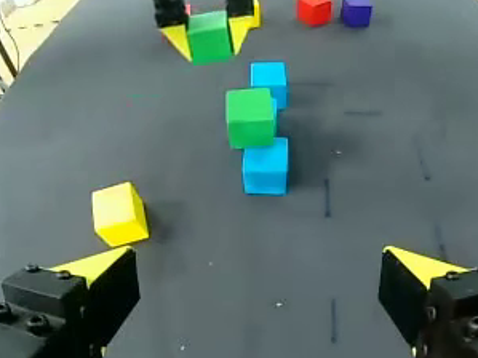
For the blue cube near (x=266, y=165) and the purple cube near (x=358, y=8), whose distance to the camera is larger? The purple cube
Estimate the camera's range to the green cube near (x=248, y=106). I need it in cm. Approx. 22.0 cm
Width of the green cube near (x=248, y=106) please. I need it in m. Approx. 0.030 m
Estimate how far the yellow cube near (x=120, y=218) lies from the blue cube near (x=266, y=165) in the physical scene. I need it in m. Approx. 0.103 m
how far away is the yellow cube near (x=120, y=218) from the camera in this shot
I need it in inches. Approx. 7.8 in
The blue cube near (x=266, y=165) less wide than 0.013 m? No
